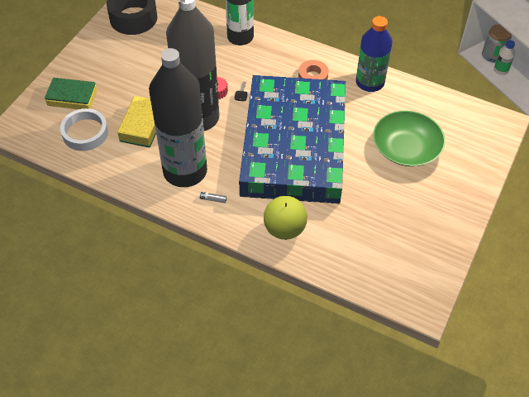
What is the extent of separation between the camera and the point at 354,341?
217.0cm

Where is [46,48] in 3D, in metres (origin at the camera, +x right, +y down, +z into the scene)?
(-0.796, -0.548, 2.840)

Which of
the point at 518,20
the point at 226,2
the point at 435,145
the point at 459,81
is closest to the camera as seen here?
the point at 435,145

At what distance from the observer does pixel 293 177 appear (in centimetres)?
146.5

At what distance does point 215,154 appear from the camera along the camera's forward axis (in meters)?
1.561

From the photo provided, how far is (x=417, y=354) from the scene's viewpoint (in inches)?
84.63

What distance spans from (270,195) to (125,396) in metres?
0.883

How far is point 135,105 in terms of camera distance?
5.226 ft

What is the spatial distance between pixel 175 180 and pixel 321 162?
0.284 metres

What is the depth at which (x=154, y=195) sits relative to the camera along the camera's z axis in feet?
4.924

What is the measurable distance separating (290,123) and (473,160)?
1.223ft

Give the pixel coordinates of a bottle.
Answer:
(374, 56)

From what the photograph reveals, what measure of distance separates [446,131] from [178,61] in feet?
1.995

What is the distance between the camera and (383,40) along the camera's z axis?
1.558 m

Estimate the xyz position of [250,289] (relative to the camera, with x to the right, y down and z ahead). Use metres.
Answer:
(-0.040, 0.264, 2.266)

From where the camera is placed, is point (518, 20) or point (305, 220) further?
point (518, 20)

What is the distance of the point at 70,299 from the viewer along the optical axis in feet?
7.361

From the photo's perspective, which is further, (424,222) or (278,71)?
(278,71)
